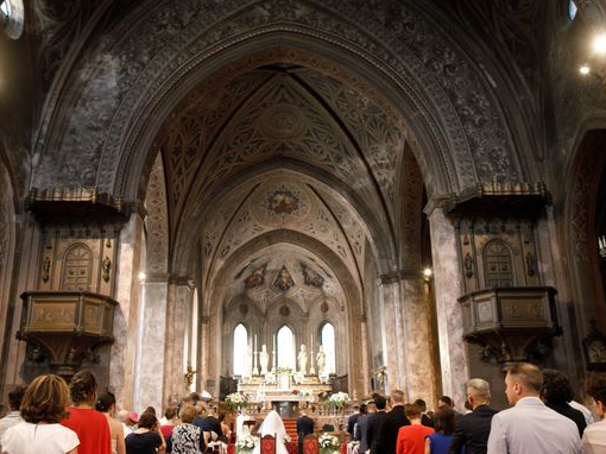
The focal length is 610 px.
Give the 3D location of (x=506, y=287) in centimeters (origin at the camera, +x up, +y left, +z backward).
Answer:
(-109, -368, -1115)

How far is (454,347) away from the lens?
11518mm

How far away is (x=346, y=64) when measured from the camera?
534 inches

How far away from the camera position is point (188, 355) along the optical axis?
2241 cm

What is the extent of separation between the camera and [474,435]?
16.0ft

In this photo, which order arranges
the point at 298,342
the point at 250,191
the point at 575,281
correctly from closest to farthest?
the point at 575,281, the point at 250,191, the point at 298,342

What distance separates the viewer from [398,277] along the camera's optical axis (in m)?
18.7

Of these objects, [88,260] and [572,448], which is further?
[88,260]

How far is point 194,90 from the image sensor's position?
13420 millimetres

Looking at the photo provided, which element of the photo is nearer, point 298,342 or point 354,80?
point 354,80

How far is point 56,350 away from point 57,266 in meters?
1.76

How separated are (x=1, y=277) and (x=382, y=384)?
13691mm

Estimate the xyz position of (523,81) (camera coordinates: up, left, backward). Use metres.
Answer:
(3.05, -4.62, -13.09)

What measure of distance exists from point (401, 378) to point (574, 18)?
33.8ft

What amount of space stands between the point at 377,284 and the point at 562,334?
9.91 metres

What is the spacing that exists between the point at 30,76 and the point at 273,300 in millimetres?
24296

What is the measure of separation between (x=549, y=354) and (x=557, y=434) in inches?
344

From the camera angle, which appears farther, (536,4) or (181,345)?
(181,345)

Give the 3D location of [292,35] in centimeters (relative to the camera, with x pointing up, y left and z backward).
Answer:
(429, 23, -1379)

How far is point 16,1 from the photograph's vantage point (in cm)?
1214

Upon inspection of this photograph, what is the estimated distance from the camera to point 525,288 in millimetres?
11062

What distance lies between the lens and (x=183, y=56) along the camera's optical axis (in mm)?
13320

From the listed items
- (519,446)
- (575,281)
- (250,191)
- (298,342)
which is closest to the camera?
(519,446)
